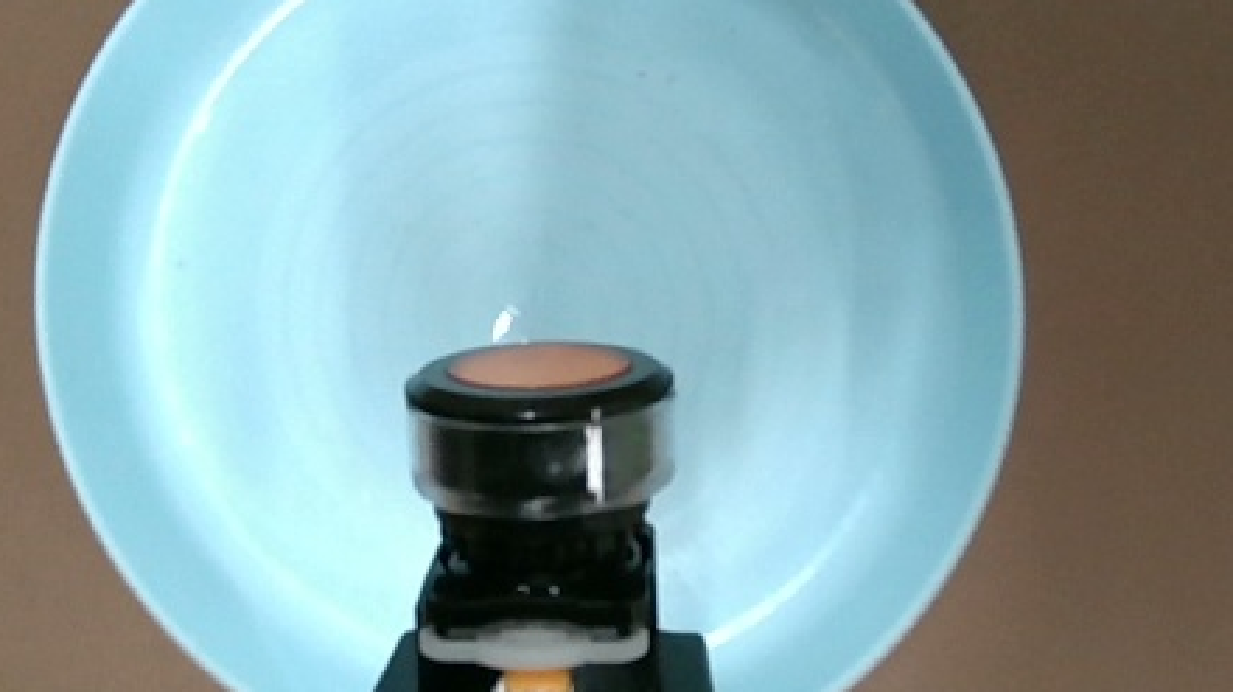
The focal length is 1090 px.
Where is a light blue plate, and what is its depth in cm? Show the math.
Pixel: (500, 74)
Endpoints: (37, 272), (1018, 278)
Span in pixels = √((1018 − 37)² + (278 − 272)²) = 981 px
Physical span ≈ 18.3 cm
Depth = focal length × physical span ÷ span in pixels = 1090 × 18.3 ÷ 981 = 20.3 cm
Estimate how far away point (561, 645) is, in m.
0.123
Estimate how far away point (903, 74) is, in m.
0.198
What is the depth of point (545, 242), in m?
0.212
